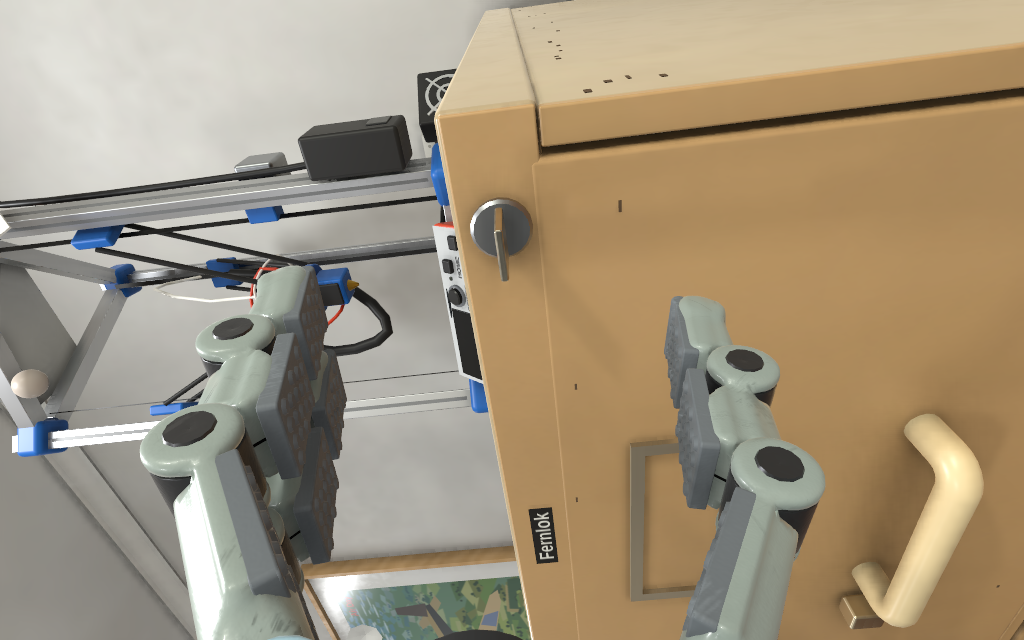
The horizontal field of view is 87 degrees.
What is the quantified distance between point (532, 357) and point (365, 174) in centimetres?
32.5

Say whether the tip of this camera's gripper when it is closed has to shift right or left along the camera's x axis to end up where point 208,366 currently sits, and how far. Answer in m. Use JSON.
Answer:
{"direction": "left", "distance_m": 0.057}

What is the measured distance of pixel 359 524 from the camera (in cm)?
140.8

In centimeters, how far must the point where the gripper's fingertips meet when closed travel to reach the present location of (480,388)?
45.4

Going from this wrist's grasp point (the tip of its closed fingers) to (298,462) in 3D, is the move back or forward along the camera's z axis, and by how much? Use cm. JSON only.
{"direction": "back", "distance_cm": 4.5}

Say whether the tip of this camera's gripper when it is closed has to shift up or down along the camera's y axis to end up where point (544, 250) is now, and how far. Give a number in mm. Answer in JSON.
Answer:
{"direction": "up", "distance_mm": 33}

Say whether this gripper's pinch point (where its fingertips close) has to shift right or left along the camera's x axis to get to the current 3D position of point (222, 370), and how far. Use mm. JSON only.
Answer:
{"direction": "left", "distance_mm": 52}

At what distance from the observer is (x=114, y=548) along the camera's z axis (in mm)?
1375

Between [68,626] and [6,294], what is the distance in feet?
3.372

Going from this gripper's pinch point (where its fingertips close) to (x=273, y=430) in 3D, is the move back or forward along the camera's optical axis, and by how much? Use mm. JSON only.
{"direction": "back", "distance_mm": 51}

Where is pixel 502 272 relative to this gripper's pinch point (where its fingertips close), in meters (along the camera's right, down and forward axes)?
(0.000, -0.022, 0.043)

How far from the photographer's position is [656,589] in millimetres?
338

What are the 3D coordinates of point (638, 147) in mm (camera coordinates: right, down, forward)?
(45, -62, 193)

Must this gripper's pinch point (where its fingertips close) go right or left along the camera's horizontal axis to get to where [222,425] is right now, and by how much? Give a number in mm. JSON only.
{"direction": "left", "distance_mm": 43}

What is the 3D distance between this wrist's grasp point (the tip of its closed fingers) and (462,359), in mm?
430

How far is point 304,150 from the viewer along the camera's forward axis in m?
0.479

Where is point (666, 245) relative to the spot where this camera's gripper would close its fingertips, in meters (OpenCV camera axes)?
(0.064, -0.035, 0.067)

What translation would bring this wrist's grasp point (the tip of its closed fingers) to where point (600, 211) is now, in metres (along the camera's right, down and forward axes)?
(0.037, -0.047, 0.059)

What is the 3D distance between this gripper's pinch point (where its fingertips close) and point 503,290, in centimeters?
8.0

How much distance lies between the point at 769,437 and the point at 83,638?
1.718 metres
